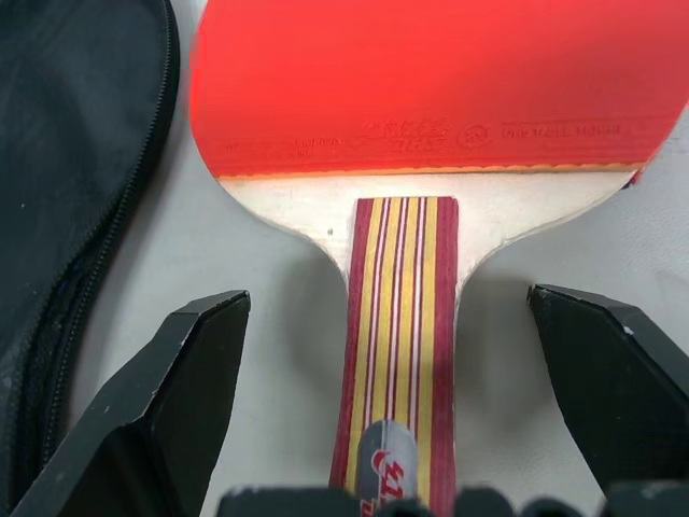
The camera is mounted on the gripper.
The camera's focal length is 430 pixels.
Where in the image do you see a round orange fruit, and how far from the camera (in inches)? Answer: Not found
What distance separates the spot at pixel 351,478 from the spot at pixel 560,282? Roughly is fine. Answer: 3in
For this image, determine the depth of the spot at pixel 440,492. Roughly is fine. Answer: 3in
